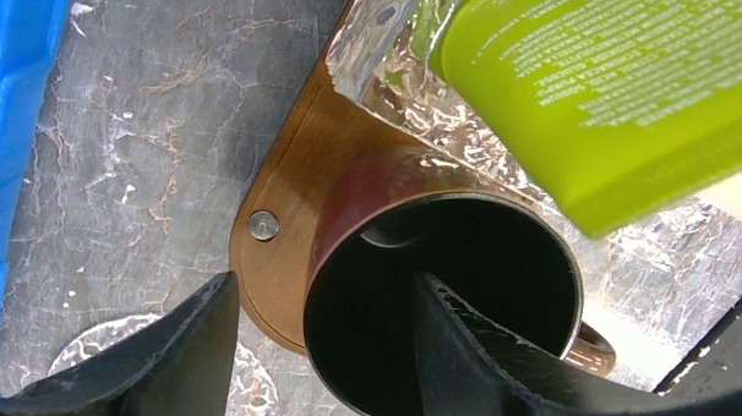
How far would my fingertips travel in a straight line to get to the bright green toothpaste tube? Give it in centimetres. 10.3 cm
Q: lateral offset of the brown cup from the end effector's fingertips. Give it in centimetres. 3.6 cm to the right
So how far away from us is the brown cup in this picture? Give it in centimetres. 20.2 cm
